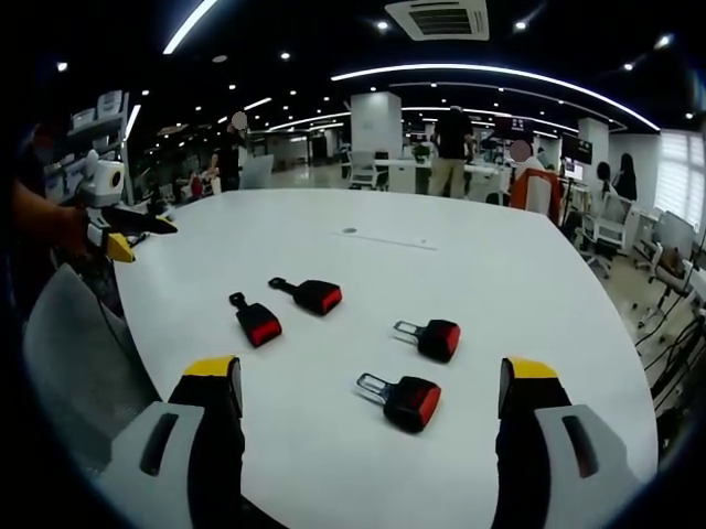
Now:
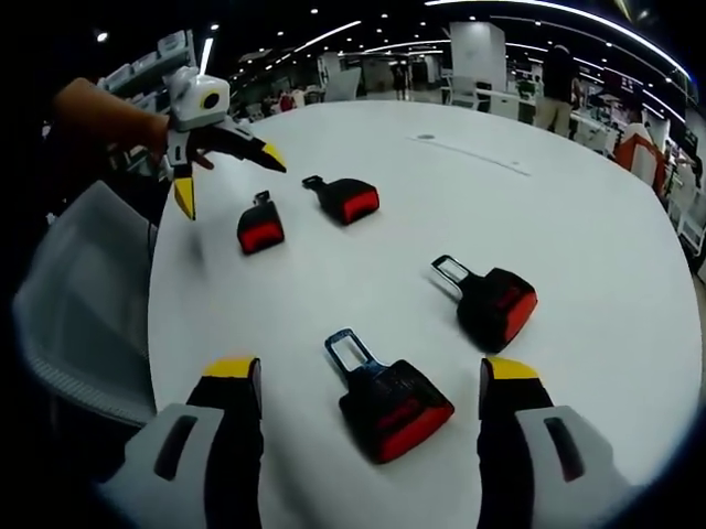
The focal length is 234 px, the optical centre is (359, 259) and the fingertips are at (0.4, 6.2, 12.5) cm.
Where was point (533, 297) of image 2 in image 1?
[457, 328]
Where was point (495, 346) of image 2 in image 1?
[447, 358]
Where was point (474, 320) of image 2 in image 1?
[430, 348]
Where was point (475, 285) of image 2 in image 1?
[423, 332]
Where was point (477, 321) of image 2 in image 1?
[431, 348]
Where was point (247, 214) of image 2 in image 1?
[244, 315]
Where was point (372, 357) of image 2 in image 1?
[386, 382]
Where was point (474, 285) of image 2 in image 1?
[423, 332]
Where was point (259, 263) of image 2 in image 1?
[270, 352]
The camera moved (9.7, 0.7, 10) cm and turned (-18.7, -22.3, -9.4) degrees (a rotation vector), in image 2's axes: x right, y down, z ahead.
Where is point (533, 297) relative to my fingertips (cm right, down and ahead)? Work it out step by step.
In image 1: (457, 328)
Lens distortion: too large to triangulate
Depth by eye ≈ 13.3 cm
Right of the camera ≈ 12.5 cm
Down from the camera ≈ 2.7 cm
Offset = (right, down, depth) - fingertips = (12.5, 2.7, 13.3) - (0.4, 6.2, 12.5) = (12.1, -3.5, 0.8) cm
If I closed now, would that point be between the fingertips? no
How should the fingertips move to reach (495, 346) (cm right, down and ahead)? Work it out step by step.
In image 1: (447, 358)
Lens distortion: too large to triangulate
Depth by eye ≈ 13.1 cm
Right of the camera ≈ 9.2 cm
Down from the camera ≈ 5.9 cm
Offset = (right, down, depth) - fingertips = (9.2, 5.9, 13.1) - (0.4, 6.2, 12.5) = (8.8, -0.3, 0.6) cm
If I closed now, would that point be between the fingertips? no
